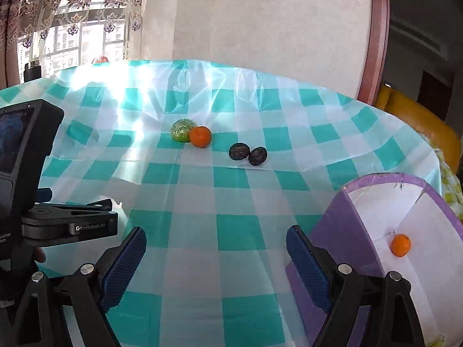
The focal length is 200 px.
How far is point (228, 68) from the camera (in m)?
0.413
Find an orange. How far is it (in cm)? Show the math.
Location: (200, 135)
Edge pixels: (189, 137), (211, 137)
Span in the image = 211 − 189 = 22 px
True span ≈ 4.4 cm
Distance from the camera = focal length × true span / span in the image = 200 × 4.4 / 22 = 40.0 cm
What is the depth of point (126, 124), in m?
0.406
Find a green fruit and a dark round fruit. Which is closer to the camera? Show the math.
Green fruit: pixel (180, 128), depth ≈ 39.2 cm
Dark round fruit: pixel (239, 151), depth ≈ 35.5 cm
Depths: 35.5 < 39.2
Closer to the camera: dark round fruit
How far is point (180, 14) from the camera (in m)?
0.666
